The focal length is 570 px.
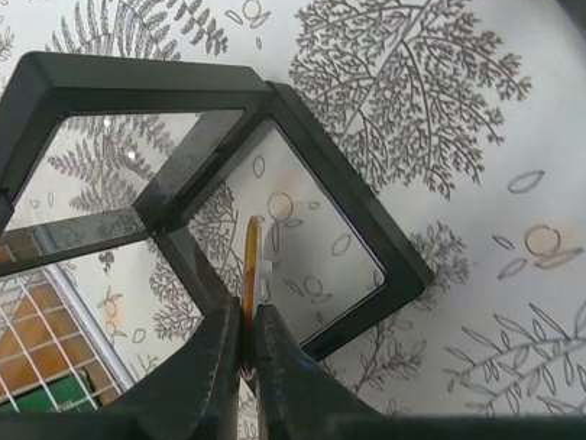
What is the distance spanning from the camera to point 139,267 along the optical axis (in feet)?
0.690

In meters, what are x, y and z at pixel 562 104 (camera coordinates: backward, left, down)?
(-0.127, -0.058, -0.025)

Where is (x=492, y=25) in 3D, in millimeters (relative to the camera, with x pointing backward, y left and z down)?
(-132, -45, -44)

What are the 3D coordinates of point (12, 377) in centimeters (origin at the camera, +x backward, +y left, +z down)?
(-20.5, 10.6, 5.9)

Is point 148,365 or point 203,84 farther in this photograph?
point 148,365

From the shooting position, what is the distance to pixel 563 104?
12.7cm

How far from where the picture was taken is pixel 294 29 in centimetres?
15.8

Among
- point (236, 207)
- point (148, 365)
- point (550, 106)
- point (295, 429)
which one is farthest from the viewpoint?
point (148, 365)

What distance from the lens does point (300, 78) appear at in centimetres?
16.0

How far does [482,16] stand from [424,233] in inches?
2.08

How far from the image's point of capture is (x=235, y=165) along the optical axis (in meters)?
0.177

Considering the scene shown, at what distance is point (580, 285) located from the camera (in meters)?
0.131

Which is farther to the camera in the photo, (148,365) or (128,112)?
(148,365)

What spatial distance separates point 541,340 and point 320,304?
60 mm

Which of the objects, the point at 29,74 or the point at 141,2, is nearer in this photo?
the point at 29,74

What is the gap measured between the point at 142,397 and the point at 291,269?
0.095 meters

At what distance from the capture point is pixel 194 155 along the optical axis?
169 millimetres

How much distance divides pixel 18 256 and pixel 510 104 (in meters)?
0.130

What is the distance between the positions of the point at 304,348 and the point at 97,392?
0.142m

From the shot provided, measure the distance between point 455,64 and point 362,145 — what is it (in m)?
0.031

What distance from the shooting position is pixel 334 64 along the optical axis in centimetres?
15.4

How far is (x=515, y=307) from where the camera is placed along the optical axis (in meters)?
0.140

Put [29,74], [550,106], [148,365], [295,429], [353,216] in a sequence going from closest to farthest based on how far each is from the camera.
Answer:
[295,429], [29,74], [550,106], [353,216], [148,365]
